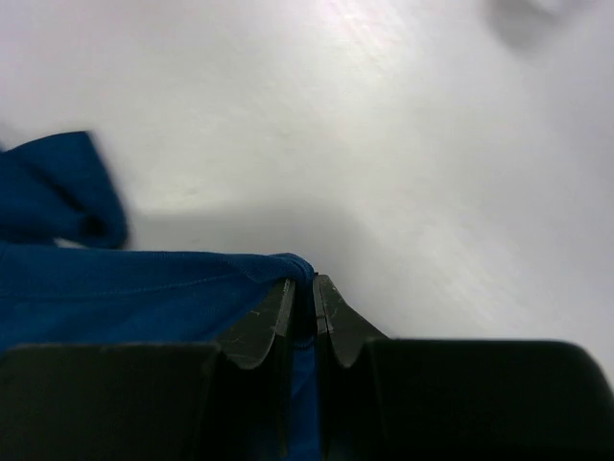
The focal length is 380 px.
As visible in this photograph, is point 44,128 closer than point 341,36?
No

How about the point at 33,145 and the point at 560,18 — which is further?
the point at 33,145

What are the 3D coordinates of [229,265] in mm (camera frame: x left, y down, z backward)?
(32, 16, -163)

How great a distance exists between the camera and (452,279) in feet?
0.593

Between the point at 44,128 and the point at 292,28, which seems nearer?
the point at 292,28

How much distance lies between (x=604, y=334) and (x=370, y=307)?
0.368 ft

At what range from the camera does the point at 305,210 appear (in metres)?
0.181

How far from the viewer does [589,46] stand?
0.509 ft

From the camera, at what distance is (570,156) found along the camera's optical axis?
164 mm

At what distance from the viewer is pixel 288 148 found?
17.6 centimetres

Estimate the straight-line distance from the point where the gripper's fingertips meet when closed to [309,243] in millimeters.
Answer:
38

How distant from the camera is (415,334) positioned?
18.8cm

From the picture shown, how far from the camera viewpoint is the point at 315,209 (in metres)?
0.180

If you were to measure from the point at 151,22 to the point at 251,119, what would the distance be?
6.3cm

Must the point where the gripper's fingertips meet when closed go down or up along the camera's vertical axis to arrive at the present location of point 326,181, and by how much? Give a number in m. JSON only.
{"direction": "up", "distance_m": 0.043}

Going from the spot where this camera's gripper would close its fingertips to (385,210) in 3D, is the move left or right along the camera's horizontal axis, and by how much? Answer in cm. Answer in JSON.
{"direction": "right", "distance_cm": 3.8}

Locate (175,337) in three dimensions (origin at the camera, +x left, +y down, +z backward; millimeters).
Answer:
(60, 51, -177)

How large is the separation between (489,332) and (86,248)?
198mm

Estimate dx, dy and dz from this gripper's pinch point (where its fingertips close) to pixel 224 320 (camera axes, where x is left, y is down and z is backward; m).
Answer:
(0.036, 0.020, -0.022)

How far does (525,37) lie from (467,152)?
0.051 metres

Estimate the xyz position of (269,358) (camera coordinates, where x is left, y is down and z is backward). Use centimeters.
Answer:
(0.7, 2.6, -7.6)

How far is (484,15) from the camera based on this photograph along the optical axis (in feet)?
0.513

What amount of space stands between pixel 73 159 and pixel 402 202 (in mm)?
160

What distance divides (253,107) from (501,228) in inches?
5.00

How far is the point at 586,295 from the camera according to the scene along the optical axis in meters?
0.176
